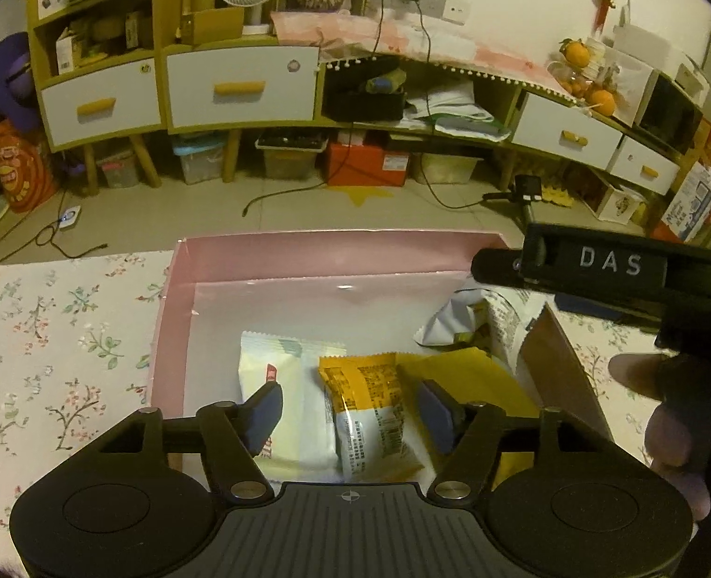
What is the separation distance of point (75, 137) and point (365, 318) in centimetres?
99.4

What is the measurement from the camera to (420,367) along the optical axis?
196mm

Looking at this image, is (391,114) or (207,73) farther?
(391,114)

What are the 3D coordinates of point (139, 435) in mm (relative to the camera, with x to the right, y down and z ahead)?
(-59, 39, 76)

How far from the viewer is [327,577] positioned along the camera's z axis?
0.125 feet

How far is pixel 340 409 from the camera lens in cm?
17.8

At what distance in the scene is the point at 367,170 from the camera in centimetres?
96.6

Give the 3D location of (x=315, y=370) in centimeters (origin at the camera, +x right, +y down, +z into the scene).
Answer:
(-2.3, 4.7, 19.8)

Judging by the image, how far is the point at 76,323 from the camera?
0.22 m

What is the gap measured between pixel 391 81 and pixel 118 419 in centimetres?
85.1

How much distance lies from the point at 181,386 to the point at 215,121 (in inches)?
31.40

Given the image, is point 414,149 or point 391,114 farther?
point 414,149

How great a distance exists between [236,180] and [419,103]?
564 mm

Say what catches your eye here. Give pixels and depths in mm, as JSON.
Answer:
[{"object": "pink box", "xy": [304, 257], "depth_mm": 261}, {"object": "white snack pack", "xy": [281, 369], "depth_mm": 199}, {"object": "flat yellow pack", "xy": [472, 379], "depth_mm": 178}, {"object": "crinkly white bag", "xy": [463, 318], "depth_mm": 223}]

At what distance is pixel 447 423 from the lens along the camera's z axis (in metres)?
0.10

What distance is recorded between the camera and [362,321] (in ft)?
0.83

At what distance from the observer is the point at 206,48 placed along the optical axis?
616mm

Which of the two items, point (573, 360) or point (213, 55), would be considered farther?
point (213, 55)
